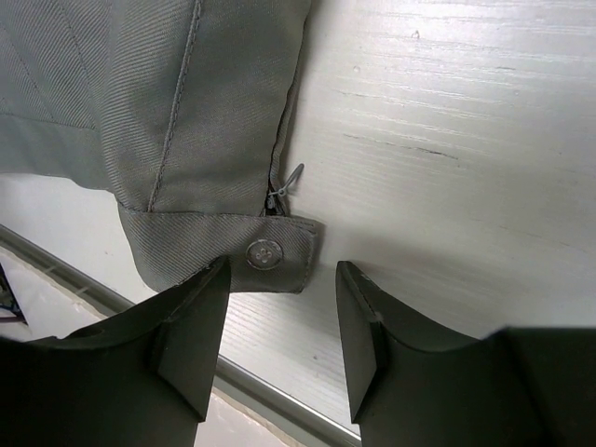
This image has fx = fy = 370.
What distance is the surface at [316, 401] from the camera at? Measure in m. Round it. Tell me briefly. From the viewpoint of this photo, the surface at [316, 401] is 0.20 m away.
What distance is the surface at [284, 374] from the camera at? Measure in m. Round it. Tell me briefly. From the viewpoint of this photo, the surface at [284, 374] is 0.21 m away.
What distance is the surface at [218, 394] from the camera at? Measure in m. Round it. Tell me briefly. From the viewpoint of this photo, the surface at [218, 394] is 0.25 m away.
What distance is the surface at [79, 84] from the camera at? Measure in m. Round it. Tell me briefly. From the viewpoint of this photo, the surface at [79, 84] is 0.17 m away.
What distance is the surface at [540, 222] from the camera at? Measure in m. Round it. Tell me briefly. From the viewpoint of this photo, the surface at [540, 222] is 0.11 m away.
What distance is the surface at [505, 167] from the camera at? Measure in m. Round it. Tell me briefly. From the viewpoint of this photo, the surface at [505, 167] is 0.10 m away.
